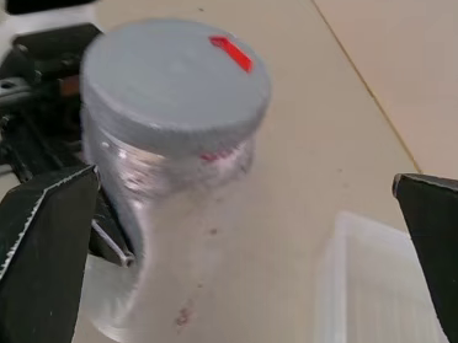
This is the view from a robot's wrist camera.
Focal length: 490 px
- What's the range from the camera to the grey lid at x=169, y=90?
- Approx. 11.4 centimetres.
- Find the true width of the grey lid at x=169, y=90.
- Approx. 4.6 centimetres.
